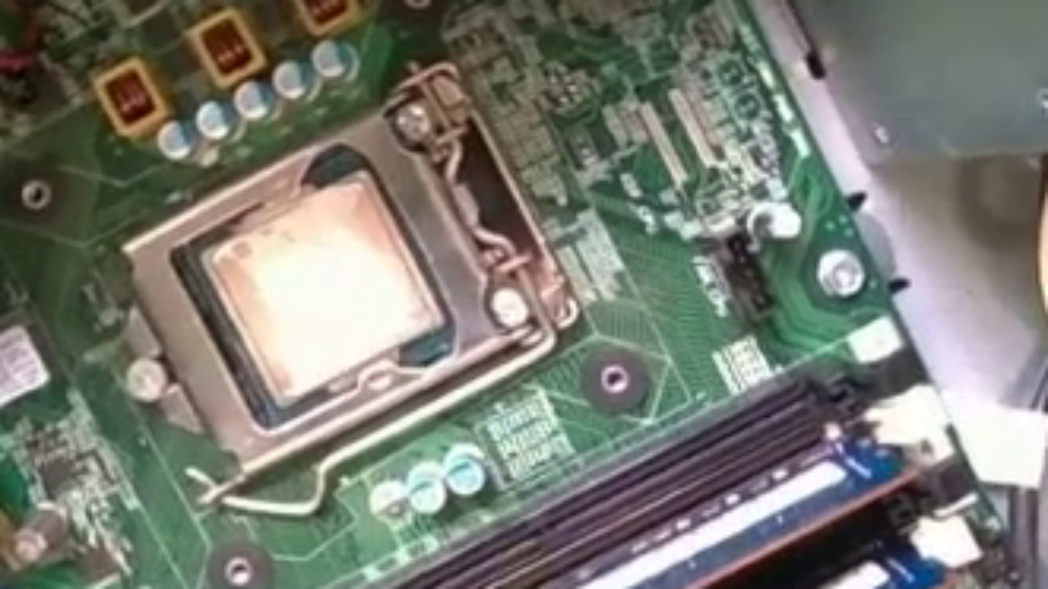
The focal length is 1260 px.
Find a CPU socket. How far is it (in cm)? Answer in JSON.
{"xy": [368, 280], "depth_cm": 21.4}
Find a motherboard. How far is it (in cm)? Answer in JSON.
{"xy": [185, 239], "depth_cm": 21.5}
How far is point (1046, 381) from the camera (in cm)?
22.6
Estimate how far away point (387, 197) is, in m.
0.21
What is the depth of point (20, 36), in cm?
21.6
